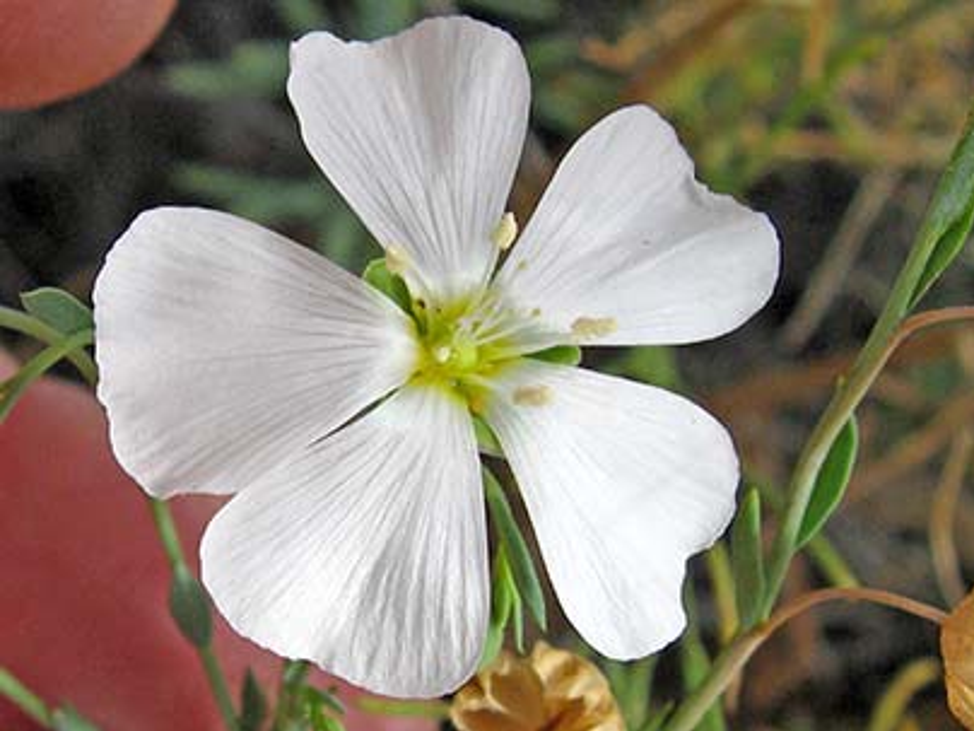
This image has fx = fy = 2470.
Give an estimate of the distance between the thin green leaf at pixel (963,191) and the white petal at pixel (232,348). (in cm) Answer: approx. 2.9 centimetres
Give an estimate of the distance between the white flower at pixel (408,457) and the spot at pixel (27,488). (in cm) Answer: approx. 4.1 centimetres
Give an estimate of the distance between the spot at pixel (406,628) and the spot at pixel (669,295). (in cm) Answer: approx. 1.8 centimetres
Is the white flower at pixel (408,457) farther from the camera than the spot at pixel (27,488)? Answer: no
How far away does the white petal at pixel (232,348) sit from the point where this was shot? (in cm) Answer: approx. 9.4 centimetres
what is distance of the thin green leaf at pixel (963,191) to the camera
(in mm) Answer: approx. 96 millimetres
